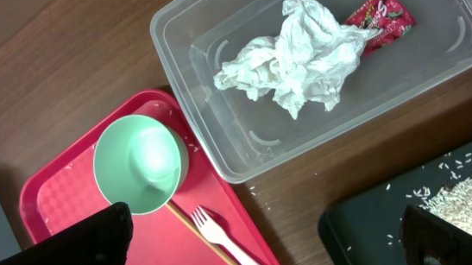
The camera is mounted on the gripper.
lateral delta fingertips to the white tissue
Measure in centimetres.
Around 3.4cm to the right.
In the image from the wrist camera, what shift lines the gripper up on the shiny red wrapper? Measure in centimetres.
Correction is 12.7cm to the right and 4.4cm up.
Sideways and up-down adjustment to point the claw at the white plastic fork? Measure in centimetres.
You'd go 7.0cm to the left and 21.1cm down.
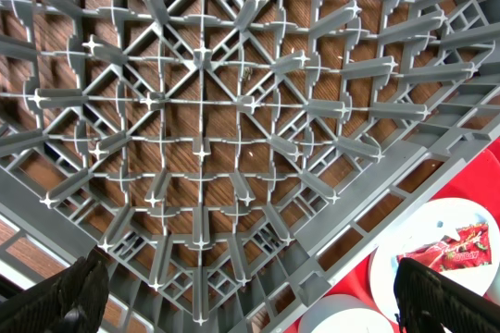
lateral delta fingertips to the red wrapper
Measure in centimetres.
Around 24.7cm to the right.
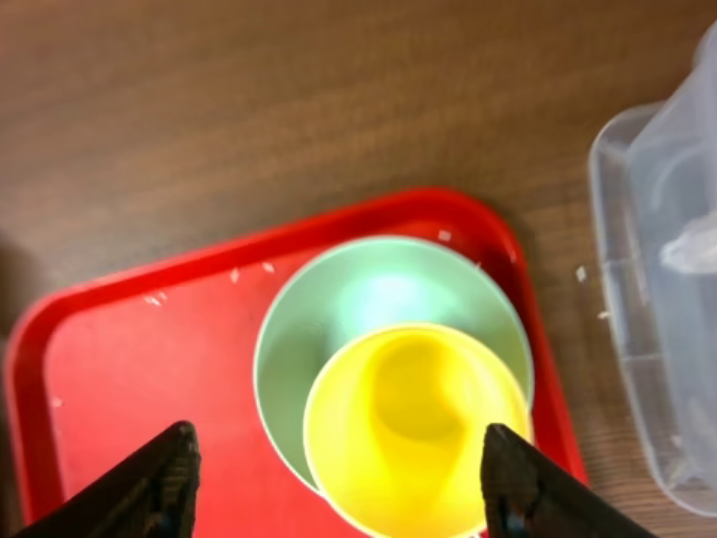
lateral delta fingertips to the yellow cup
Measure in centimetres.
Around 3.6cm to the right.
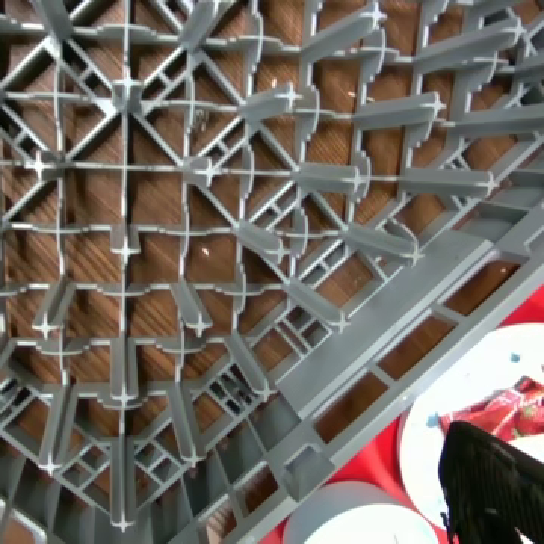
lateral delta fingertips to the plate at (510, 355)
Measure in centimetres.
Around 22.8cm to the right.
